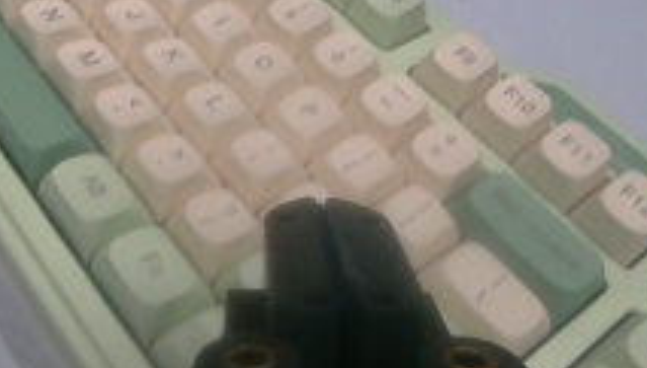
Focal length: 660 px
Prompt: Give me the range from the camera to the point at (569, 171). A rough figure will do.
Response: Looks like 16 centimetres.

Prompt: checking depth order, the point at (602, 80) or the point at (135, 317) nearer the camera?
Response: The point at (135, 317), it seems.

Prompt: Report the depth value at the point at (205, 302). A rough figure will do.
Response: I'd estimate 13 centimetres.

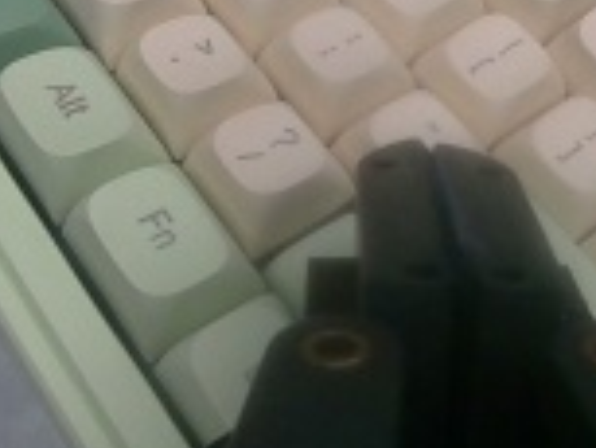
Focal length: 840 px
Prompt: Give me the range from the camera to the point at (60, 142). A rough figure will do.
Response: Looks like 11 centimetres.

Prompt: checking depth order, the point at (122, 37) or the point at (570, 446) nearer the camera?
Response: The point at (570, 446), it seems.

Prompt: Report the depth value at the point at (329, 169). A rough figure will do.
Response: I'd estimate 11 centimetres.

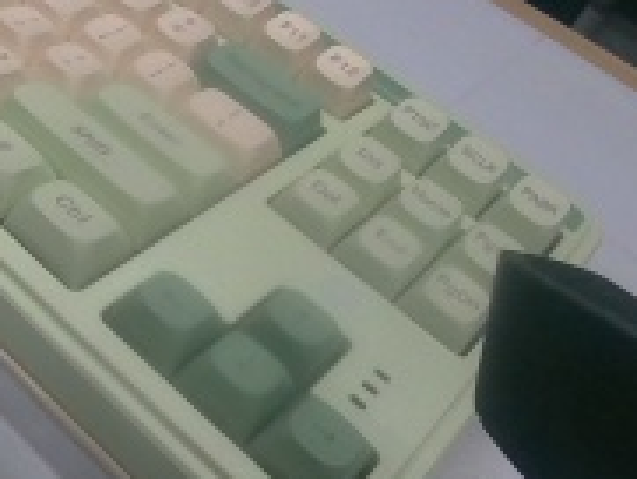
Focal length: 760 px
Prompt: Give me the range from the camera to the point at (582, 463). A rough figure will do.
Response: Looks like 9 centimetres.

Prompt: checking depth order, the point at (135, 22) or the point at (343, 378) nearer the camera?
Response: The point at (343, 378), it seems.

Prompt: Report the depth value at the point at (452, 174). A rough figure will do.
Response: I'd estimate 21 centimetres.

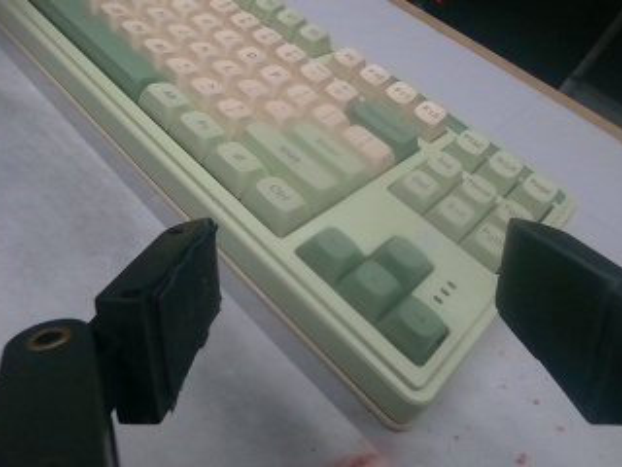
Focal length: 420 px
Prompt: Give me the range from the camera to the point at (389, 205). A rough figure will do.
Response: Looks like 18 centimetres.

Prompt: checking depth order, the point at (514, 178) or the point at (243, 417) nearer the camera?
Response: The point at (243, 417), it seems.

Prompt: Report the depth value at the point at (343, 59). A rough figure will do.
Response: I'd estimate 23 centimetres.

